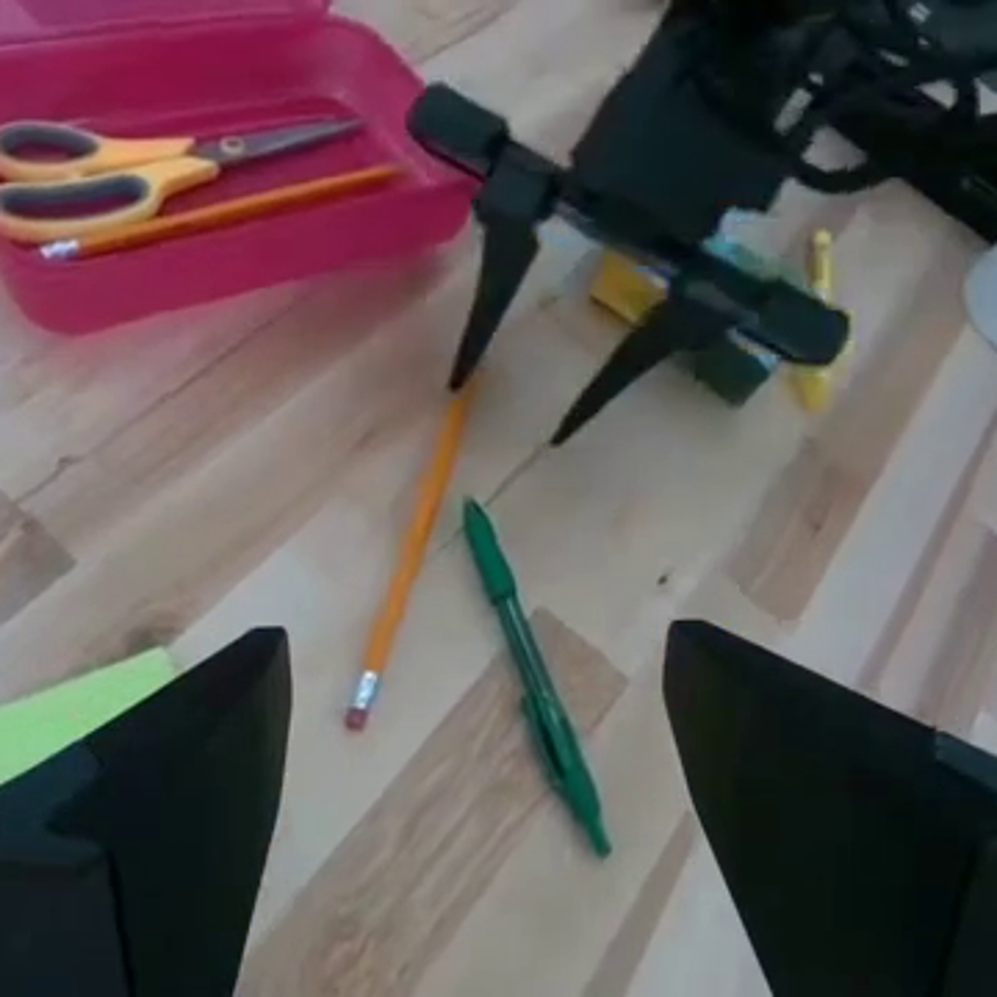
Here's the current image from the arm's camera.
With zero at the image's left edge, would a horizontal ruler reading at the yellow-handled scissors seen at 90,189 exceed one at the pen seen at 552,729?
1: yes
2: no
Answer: 2
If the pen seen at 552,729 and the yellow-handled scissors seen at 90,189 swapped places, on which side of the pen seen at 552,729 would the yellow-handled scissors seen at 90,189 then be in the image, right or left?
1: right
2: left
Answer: 1
